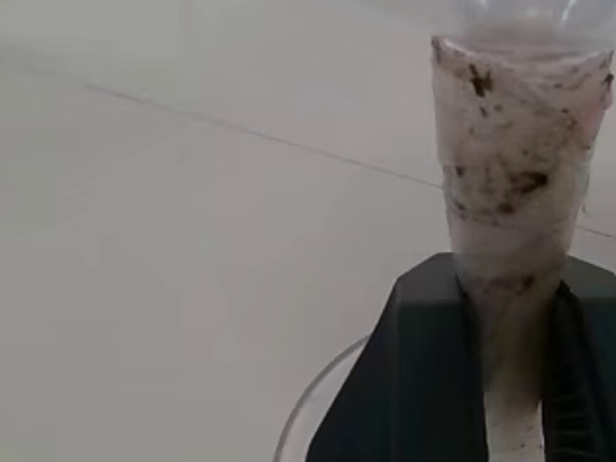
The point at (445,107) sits 0.069 metres from the camera.
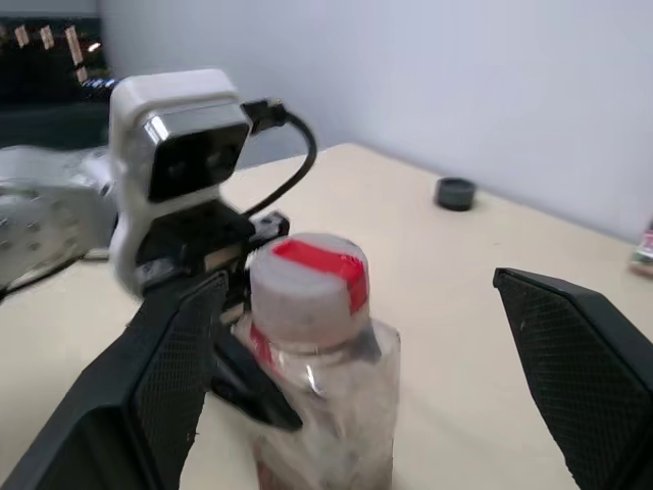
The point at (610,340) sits 0.065 metres from the camera.
